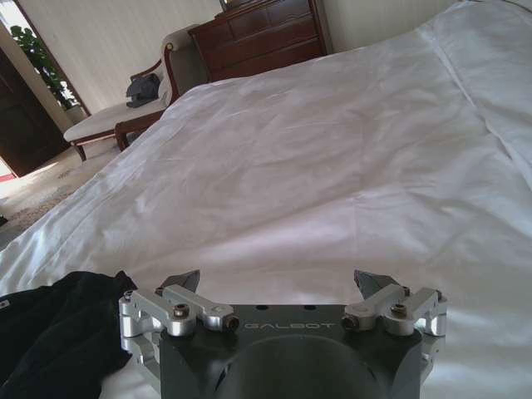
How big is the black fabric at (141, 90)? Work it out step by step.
Actual span ≈ 35.7 cm
Opposite edges: (128, 96), (158, 83)
Span in pixels = √((158 - 128)² + (96 - 83)²) = 33 px
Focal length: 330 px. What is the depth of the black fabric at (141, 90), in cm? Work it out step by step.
Depth = focal length · actual span / span in pixels = 330 · 35.7 / 33 = 357.0 cm
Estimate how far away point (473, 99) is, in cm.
59.3
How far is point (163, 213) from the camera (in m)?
0.703
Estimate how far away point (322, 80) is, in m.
1.097
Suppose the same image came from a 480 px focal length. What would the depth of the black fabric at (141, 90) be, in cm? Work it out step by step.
Depth = focal length · actual span / span in pixels = 480 · 35.7 / 33 = 519.3 cm
